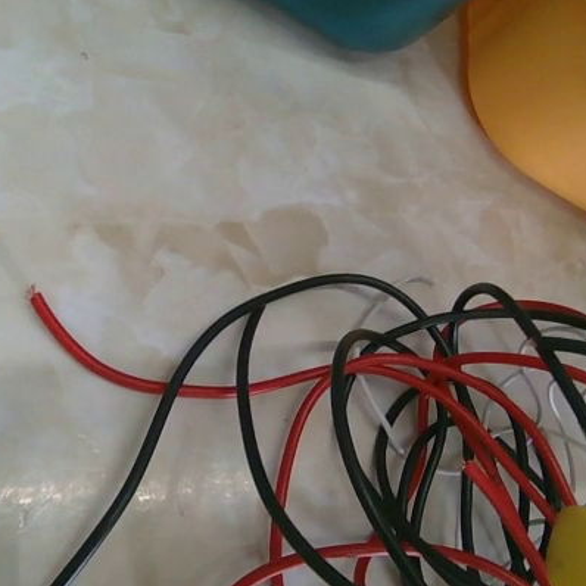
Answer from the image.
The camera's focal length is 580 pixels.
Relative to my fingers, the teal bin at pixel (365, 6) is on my right.
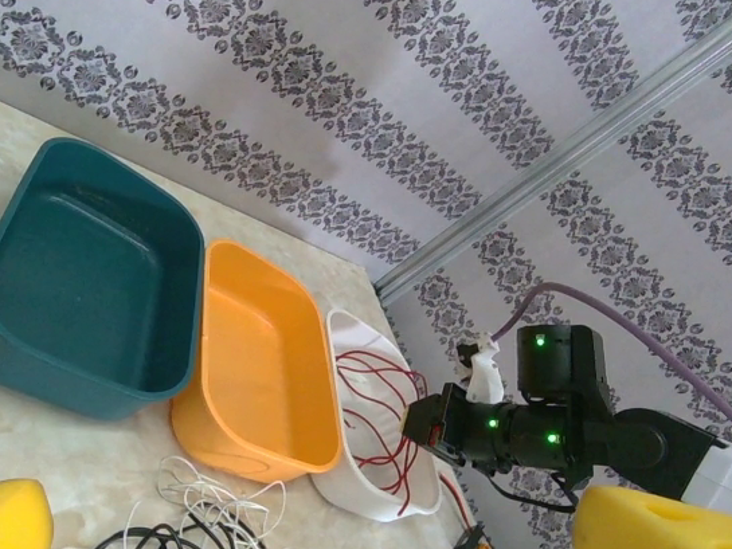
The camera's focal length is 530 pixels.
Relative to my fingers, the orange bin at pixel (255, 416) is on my left.
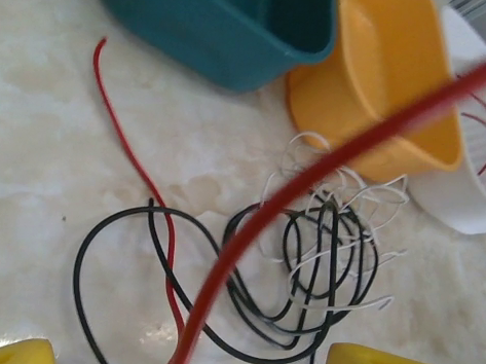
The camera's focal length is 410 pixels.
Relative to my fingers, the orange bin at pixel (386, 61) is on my right.
